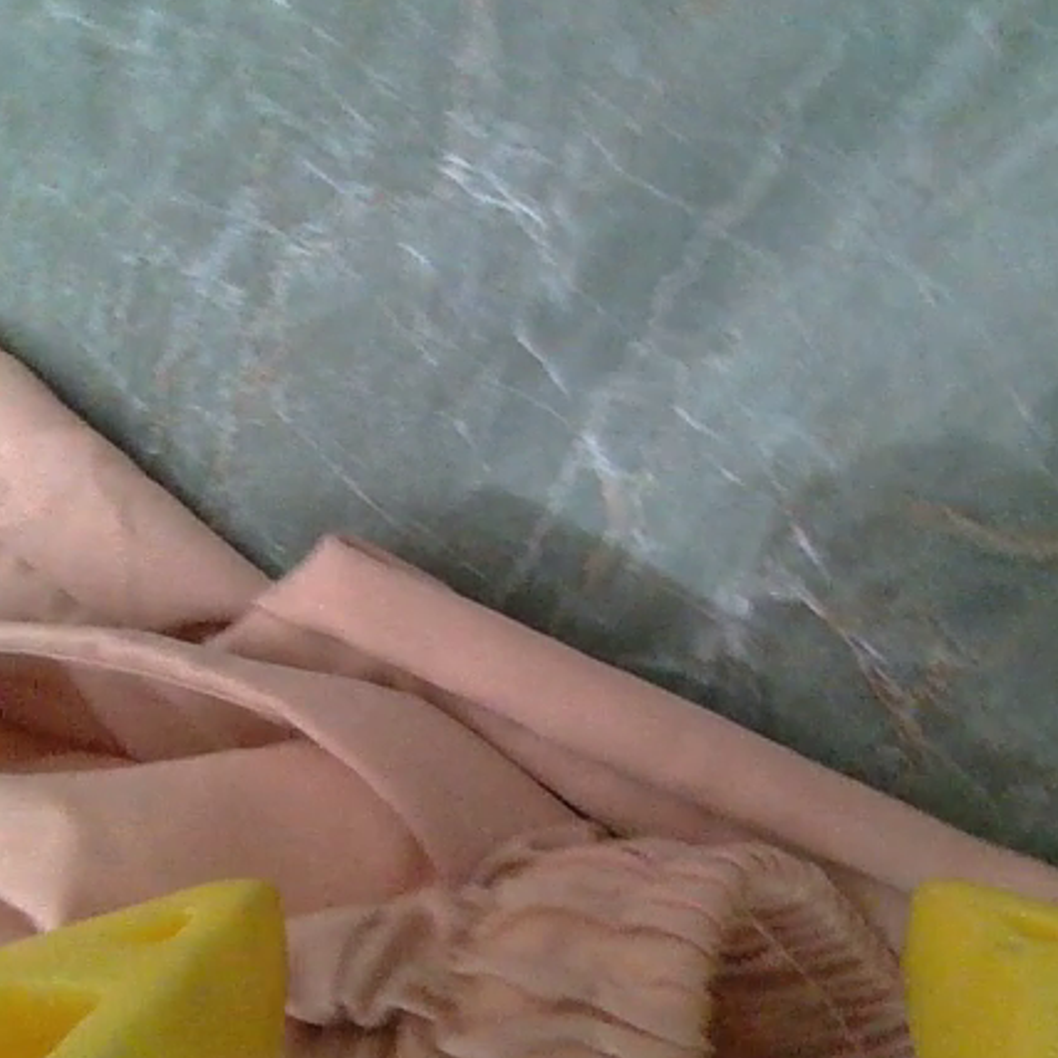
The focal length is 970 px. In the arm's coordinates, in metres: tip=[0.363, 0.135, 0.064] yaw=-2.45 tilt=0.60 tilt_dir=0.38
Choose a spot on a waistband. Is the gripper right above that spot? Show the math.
Waistband: at (633, 955)
Where the gripper would land: (687, 837)
Offset right in the picture: about 0.001 m
Offset up in the picture: about -0.008 m
Picture right, in the arm's axes = (cos(yaw), sin(yaw)) = (cos(-2.45), sin(-2.45)) = (-0.770, -0.638)
Picture up, in the arm's axes = (-sin(yaw), cos(yaw)) = (0.638, -0.770)
Move = offset right * picture right + offset up * picture up = 0.001 * (-0.770, -0.638) + (-0.008) * (0.638, -0.770) = (-0.006, 0.006) m
New position = tip + move = (0.363, 0.135) + (-0.006, 0.006) = (0.357, 0.141) m
Distance to move = sqrt((-0.006)^2 + 0.006^2) = 0.008 m
Lined up (within 0.02 m)? 0.008 < 0.02, so yes
